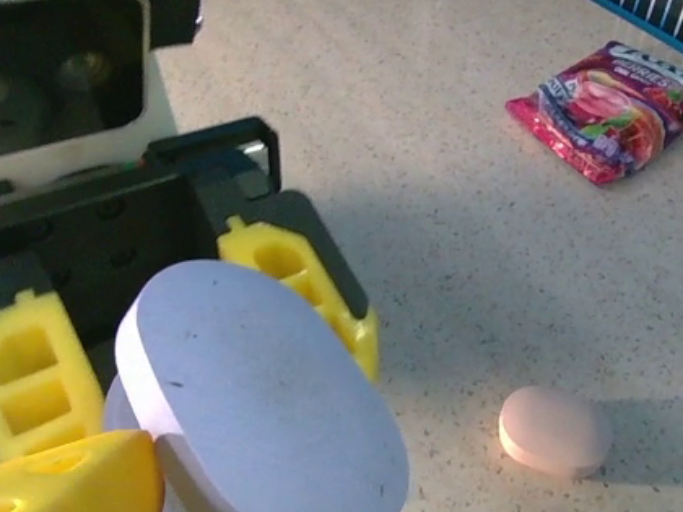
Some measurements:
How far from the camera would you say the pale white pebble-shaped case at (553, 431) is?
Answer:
Approx. 332 mm.
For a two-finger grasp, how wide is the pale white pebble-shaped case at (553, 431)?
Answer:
Approx. 59 mm.
